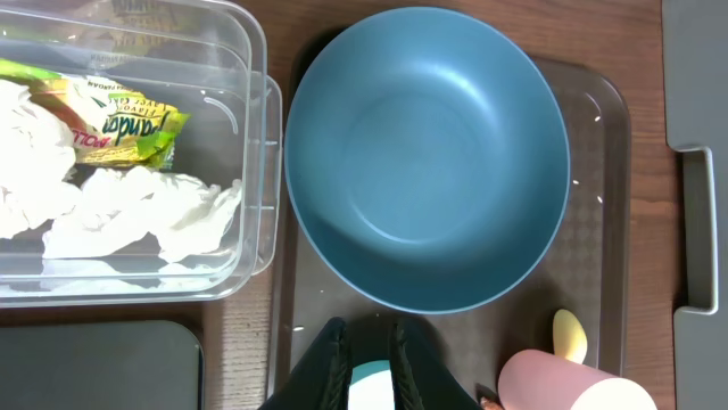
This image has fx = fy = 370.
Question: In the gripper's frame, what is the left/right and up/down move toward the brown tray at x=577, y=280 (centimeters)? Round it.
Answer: To center the brown tray at x=577, y=280 on the tool axis, the gripper moves 19 centimeters to the right and 13 centimeters down.

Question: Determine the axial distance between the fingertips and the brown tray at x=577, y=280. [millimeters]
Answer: Along where the gripper points, the separation between its tips and the brown tray at x=577, y=280 is 193 millimeters.

